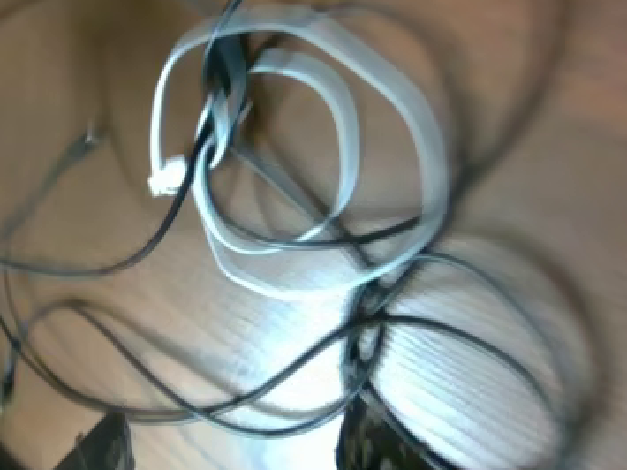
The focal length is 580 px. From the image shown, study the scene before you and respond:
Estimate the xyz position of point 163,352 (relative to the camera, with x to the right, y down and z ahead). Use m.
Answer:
(-0.097, 0.075, 0.357)

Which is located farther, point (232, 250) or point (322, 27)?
point (232, 250)

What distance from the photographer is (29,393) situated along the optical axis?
1.353 feet

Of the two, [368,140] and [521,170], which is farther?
[368,140]

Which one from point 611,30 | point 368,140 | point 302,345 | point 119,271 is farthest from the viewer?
point 119,271

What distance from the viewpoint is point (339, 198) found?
0.988 feet

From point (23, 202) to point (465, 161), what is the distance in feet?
0.988

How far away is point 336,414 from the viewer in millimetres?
316

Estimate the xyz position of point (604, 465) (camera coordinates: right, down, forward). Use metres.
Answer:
(0.125, 0.101, 0.270)

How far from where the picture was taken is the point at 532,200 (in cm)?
26.9

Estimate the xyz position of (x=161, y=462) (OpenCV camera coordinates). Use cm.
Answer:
(-10.1, 15.2, 36.8)

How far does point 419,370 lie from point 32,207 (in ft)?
0.928

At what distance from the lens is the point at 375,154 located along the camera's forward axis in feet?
0.958

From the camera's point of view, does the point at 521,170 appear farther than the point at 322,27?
No

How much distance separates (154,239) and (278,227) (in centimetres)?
8.6

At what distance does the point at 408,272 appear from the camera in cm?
29.3

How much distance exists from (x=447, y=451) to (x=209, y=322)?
0.482 feet

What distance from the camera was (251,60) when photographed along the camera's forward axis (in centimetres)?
30.9

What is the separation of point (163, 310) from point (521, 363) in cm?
20.3

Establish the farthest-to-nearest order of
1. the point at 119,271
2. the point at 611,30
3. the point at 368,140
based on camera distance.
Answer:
the point at 119,271, the point at 368,140, the point at 611,30

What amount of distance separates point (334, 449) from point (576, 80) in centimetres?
22.5

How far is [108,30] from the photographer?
1.127 ft

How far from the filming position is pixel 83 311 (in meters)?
0.380
